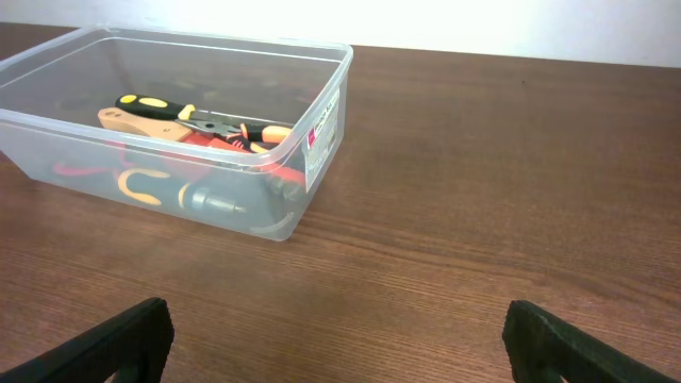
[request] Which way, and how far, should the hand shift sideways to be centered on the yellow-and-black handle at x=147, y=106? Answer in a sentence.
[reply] Measured left/right from the fingertips, the yellow-and-black handle at x=147, y=106 sits 228 mm left.
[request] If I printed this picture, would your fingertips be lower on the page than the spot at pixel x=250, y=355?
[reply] No.
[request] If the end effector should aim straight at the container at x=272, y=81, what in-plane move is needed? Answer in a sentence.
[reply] To point right at the container, I need to shift 73 mm left and 23 mm up.
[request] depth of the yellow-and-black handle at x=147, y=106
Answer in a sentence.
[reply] From the viewpoint of this photo, the yellow-and-black handle at x=147, y=106 is 407 mm away.
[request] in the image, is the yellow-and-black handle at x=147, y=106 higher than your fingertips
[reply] Yes.
